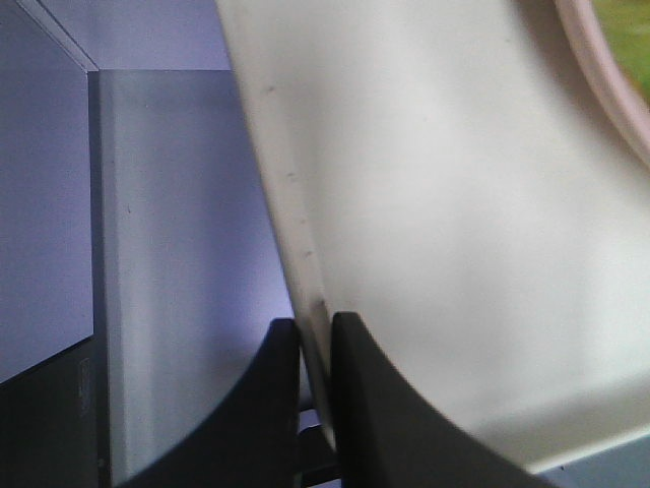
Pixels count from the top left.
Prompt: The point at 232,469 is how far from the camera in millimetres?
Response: 63

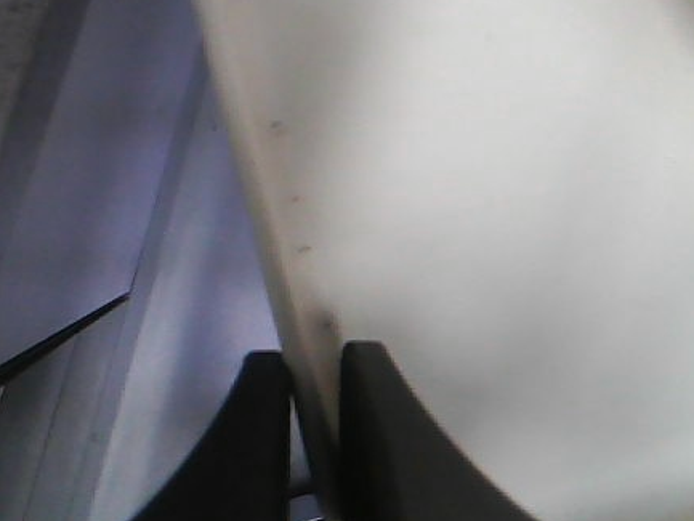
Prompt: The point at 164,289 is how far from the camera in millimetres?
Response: 991

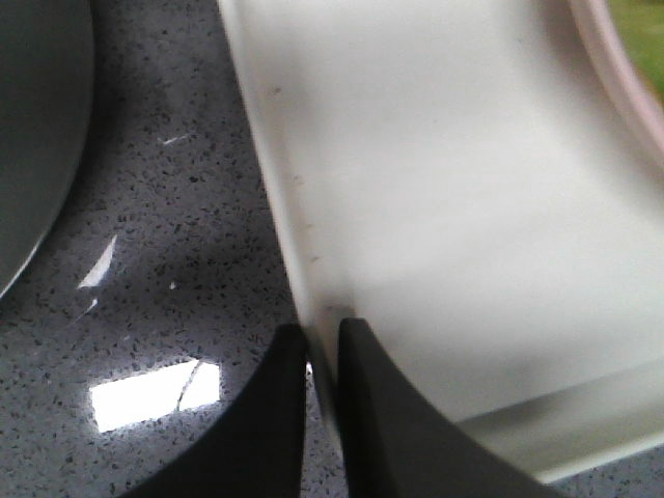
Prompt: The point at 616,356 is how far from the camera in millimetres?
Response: 139

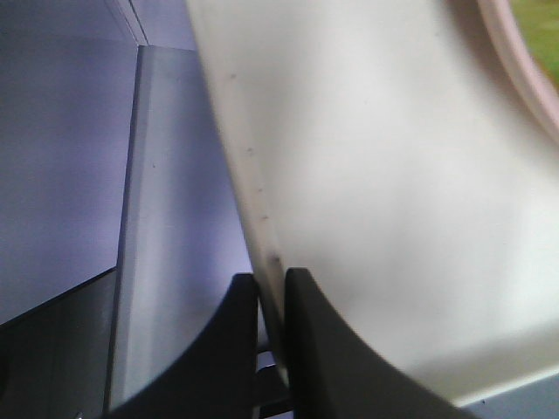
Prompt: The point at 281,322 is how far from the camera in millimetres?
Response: 103

